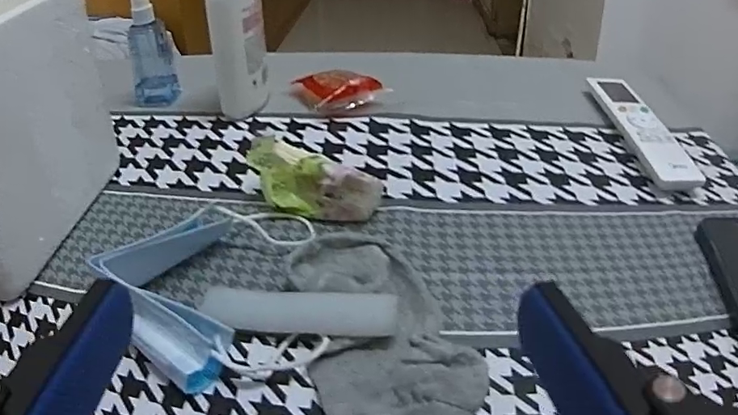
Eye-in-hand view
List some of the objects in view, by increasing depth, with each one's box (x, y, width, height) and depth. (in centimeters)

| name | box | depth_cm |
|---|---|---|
| blue face mask | [89, 209, 238, 186] | 22.0 |
| white remote control | [588, 78, 118, 113] | 33.6 |
| red snack packet | [293, 70, 94, 43] | 44.5 |

